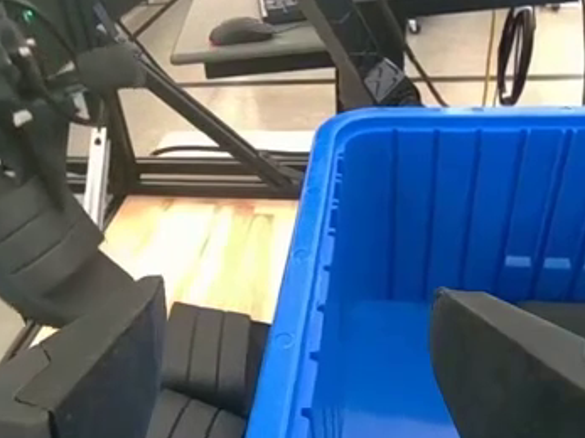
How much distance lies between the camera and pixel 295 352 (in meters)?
0.27

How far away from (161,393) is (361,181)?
9.18 inches

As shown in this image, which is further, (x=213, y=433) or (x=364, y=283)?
(x=364, y=283)

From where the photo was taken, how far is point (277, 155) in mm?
747

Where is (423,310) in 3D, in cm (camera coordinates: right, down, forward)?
(12.6, 8.9, 54.7)

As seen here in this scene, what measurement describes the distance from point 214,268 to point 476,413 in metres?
0.54

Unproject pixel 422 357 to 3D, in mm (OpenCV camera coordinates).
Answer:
(114, 124, 505)

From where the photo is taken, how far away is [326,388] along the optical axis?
321 millimetres

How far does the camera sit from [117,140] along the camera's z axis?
697 mm

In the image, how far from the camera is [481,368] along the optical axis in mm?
88

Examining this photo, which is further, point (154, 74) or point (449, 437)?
point (154, 74)

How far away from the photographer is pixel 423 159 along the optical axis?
0.46 metres

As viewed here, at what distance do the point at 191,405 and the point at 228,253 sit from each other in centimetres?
24.7

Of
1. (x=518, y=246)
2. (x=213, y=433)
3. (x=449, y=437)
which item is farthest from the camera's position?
(x=518, y=246)

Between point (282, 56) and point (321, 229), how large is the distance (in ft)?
2.29

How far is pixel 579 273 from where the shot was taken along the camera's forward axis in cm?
50.7

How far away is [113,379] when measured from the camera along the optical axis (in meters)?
0.07

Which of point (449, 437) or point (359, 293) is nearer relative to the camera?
point (449, 437)

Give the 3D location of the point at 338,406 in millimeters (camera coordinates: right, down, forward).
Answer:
(32, 137, 409)

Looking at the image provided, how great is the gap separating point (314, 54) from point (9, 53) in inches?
27.84

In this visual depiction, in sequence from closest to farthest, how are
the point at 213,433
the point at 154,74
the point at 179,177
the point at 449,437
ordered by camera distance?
the point at 213,433, the point at 449,437, the point at 154,74, the point at 179,177

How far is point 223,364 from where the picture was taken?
1.463ft

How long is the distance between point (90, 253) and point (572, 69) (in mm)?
3009
